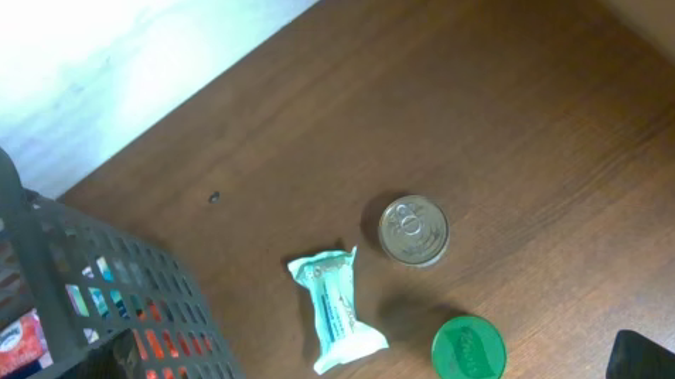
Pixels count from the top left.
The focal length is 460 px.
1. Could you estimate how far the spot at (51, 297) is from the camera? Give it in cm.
About 28.9 cm
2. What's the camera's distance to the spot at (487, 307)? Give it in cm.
About 47.8 cm
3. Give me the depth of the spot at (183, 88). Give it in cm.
About 62.7 cm
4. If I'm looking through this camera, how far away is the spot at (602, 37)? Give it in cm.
About 52.0 cm
